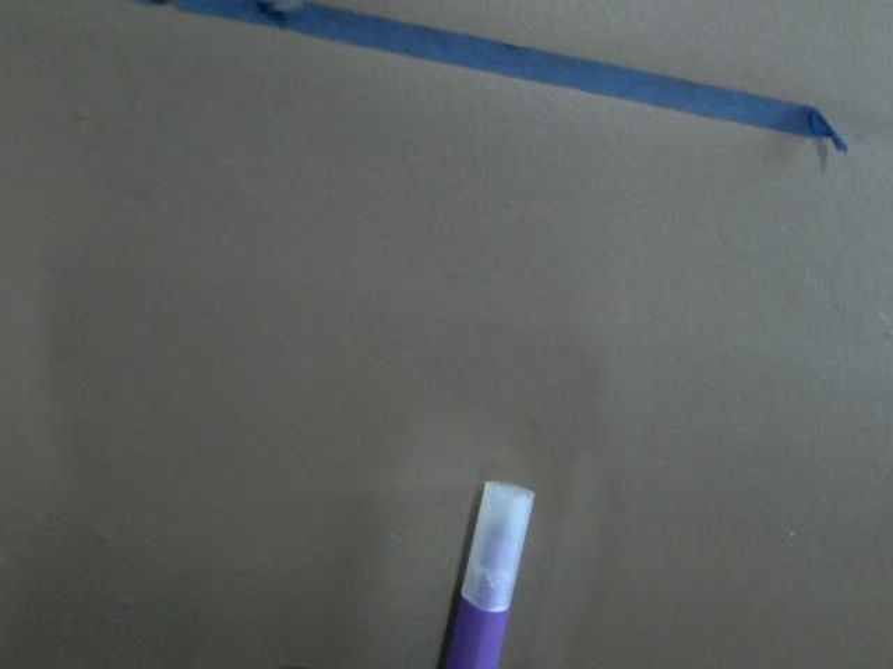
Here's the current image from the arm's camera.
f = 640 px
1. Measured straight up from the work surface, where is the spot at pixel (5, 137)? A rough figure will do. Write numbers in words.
zero centimetres
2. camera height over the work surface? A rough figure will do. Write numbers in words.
twenty centimetres
